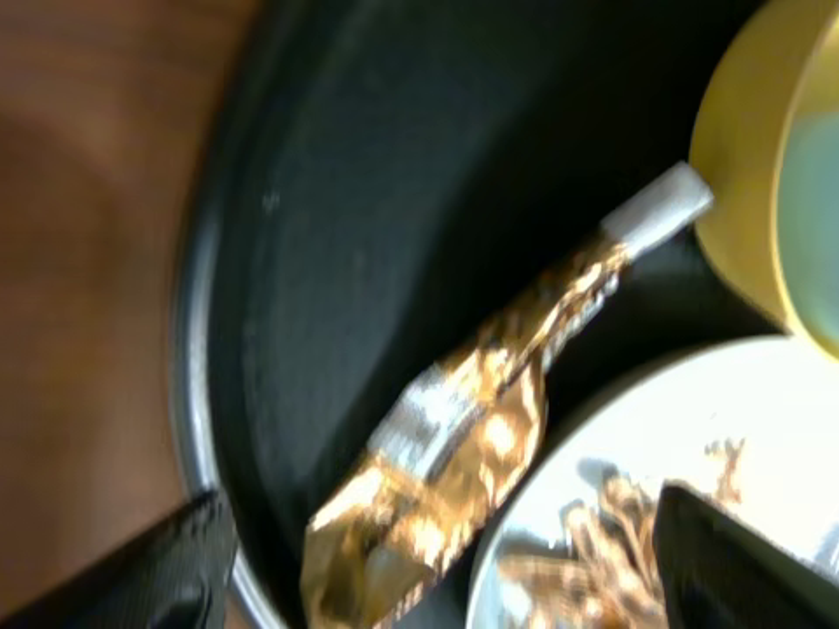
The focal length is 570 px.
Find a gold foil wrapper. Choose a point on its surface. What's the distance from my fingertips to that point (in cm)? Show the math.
Where the fingertips would meet: at (443, 516), depth: about 9.5 cm
Gold foil wrapper: at (492, 428), depth: about 14.9 cm
Ahead = object depth - fingertip depth = 14.9 - 9.5 = 5.4 cm
Right of the fingertips: about 1.2 cm
Down from the fingertips: about -0.4 cm
Straight-line distance = sqrt(ahead^2 + right^2 + down^2) = sqrt(5.4^2 + 1.2^2 + (-0.4)^2) = 5.5 cm
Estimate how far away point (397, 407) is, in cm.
16.0
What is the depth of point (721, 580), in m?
0.073
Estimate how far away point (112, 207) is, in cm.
13.5
